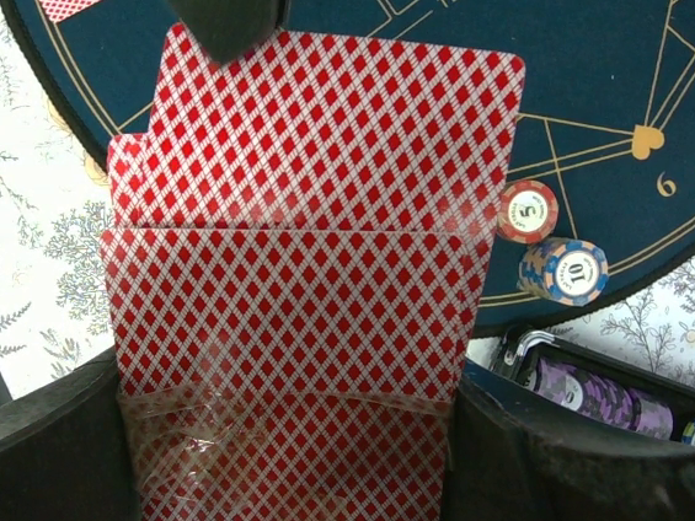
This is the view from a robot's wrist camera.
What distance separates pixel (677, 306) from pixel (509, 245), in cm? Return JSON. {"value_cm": 13.6}
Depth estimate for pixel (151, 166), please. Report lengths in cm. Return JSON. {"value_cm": 9.1}
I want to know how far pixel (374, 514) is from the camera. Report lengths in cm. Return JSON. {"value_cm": 10.7}
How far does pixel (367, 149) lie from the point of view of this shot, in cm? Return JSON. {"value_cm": 9.2}
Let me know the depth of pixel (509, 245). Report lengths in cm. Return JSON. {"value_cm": 36.8}
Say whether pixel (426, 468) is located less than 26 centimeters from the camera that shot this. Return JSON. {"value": true}
